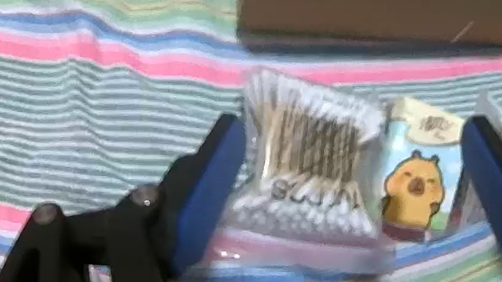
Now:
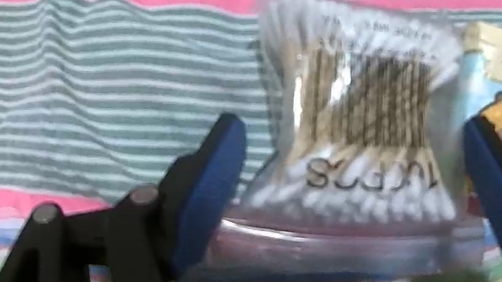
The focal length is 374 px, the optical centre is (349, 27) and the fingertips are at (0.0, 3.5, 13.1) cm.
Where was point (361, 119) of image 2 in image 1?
[310, 158]
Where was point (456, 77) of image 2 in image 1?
[378, 138]
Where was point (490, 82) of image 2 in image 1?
[409, 142]
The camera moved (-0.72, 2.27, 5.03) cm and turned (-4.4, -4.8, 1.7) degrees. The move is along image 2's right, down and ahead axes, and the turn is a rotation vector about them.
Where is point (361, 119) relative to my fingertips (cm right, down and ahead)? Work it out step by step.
In image 1: (310, 158)
Lens distortion: too large to triangulate
Estimated depth ≈ 9.9 cm
Right of the camera = (x - centre x) × depth / focal length = (361 - 349) × 9.9 / 374 = 0.3 cm
Down from the camera = (y - centre y) × depth / focal length = (119 - 27) × 9.9 / 374 = 2.4 cm
Offset = (right, down, depth) - fingertips = (0.3, 2.4, 9.9) - (0.0, 3.5, 13.1) = (0.3, -1.1, -3.2) cm
Between the fingers? maybe
